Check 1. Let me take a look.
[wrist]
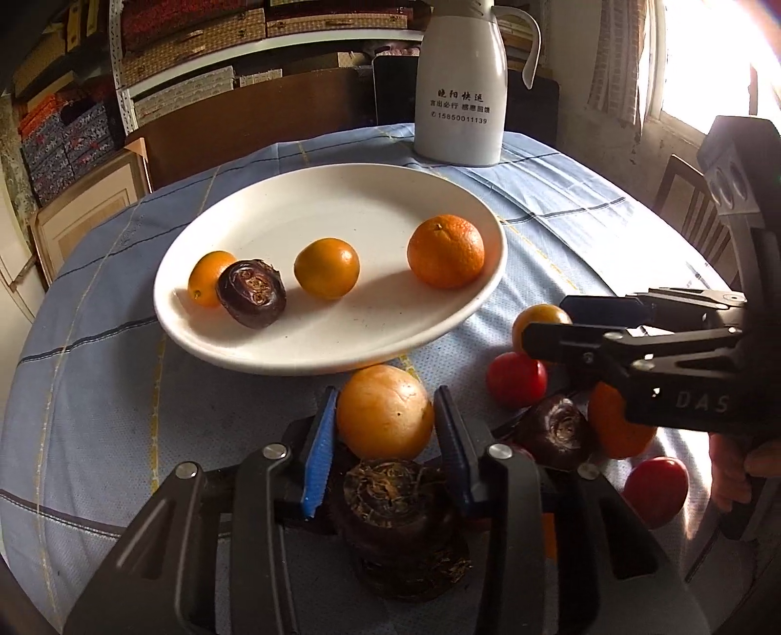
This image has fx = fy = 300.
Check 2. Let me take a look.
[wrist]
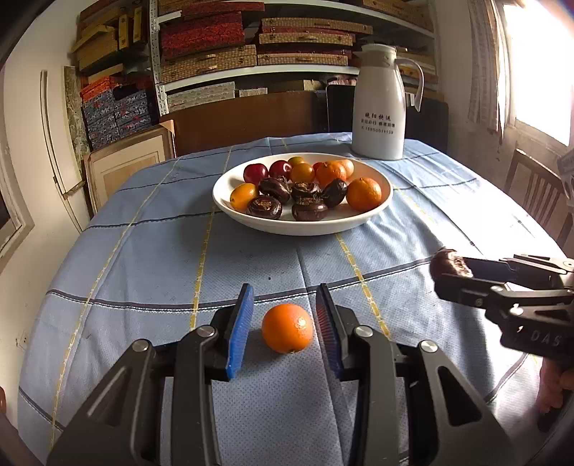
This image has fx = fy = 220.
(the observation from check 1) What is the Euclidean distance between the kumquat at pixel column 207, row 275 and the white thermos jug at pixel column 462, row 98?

14.5 inches

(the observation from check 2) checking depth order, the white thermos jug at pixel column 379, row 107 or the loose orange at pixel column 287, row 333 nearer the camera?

The loose orange

